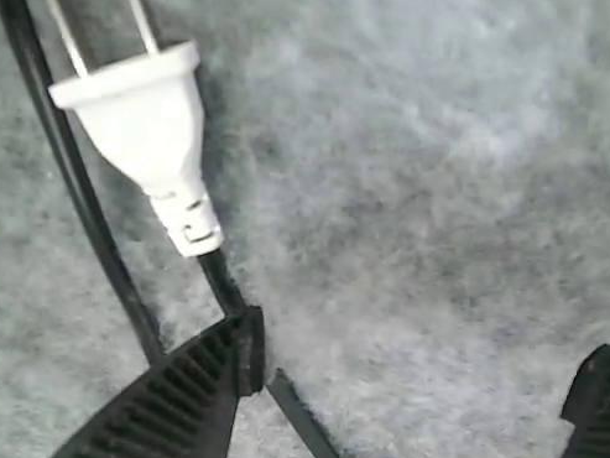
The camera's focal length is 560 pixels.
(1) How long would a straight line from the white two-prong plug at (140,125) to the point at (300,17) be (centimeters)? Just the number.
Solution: 3.2
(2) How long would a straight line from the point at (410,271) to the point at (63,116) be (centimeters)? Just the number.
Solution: 7.4
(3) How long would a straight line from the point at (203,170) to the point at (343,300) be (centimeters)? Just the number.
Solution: 4.2
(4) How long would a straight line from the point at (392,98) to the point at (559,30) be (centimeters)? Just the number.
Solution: 2.9
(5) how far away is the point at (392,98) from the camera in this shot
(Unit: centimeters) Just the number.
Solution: 10.1
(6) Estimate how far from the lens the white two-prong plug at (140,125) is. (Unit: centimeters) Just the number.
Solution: 9.5
